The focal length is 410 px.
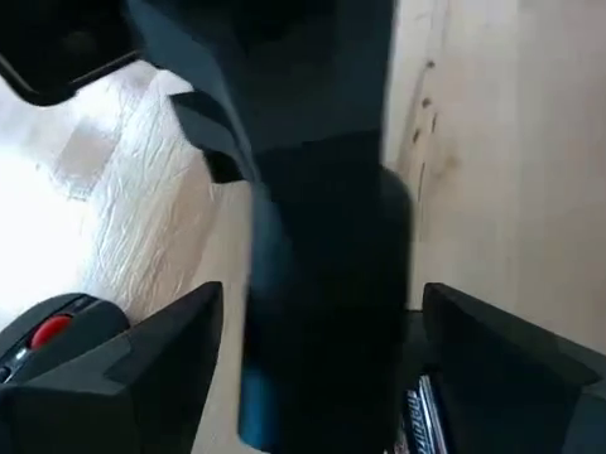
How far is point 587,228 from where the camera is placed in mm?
154

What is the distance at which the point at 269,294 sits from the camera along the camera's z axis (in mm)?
90

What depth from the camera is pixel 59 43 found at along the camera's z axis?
0.375 feet

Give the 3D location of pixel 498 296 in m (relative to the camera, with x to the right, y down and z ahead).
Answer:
(0.070, 0.025, 0.149)

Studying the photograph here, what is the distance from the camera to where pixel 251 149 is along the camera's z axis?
8.5cm

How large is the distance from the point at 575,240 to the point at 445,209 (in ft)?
0.152

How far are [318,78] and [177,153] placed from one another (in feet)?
0.516

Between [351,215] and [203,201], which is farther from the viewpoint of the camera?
[203,201]

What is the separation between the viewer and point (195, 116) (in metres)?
0.119

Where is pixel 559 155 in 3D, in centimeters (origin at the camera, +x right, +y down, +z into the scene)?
(10.4, -2.9, 17.0)

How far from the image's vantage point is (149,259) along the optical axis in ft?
0.637

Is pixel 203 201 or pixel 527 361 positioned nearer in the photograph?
pixel 527 361

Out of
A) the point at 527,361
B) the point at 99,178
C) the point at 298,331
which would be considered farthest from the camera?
the point at 99,178

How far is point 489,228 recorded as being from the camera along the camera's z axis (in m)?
0.162

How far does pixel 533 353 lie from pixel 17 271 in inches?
9.39

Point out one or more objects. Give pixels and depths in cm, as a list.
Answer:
- battery (421, 410): 12.4 cm

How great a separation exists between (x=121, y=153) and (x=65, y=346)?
126 millimetres

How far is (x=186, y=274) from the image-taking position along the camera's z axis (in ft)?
0.608
